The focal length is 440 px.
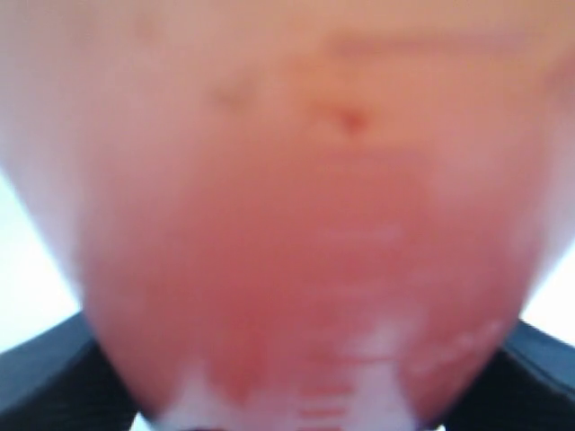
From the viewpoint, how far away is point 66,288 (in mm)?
279

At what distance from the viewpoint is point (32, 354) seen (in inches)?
2.90

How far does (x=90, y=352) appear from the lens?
0.254 ft

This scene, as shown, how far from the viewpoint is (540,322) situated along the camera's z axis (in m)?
0.240

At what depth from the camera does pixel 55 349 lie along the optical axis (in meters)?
0.076

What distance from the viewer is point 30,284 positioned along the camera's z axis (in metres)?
0.281

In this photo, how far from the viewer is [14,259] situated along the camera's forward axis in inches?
11.57

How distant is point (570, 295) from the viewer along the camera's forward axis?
0.250 m

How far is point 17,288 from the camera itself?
0.279m
